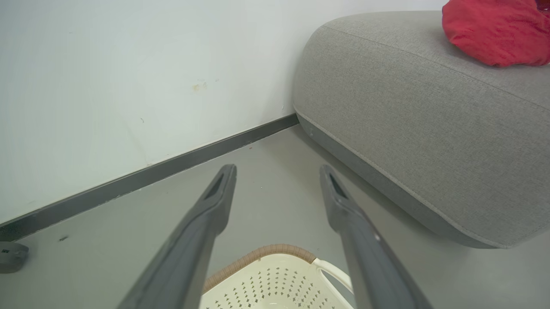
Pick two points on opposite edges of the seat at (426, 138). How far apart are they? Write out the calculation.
True size ≈ 28.7 cm
Edge pixels: (395, 202), (467, 56)
Size in the image = sqrt((467 - 395)^2 + (202 - 56)^2) = 163 px
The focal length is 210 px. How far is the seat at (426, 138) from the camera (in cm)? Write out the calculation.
Distance from the camera = focal length * true size / size in the image = 210 * 28.7 / 163 = 37.0 cm
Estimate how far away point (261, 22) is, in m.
0.450
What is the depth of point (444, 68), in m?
0.311
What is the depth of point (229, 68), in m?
0.472
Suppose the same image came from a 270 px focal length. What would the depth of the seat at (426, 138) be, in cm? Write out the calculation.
Distance from the camera = focal length * true size / size in the image = 270 * 28.7 / 163 = 47.5 cm
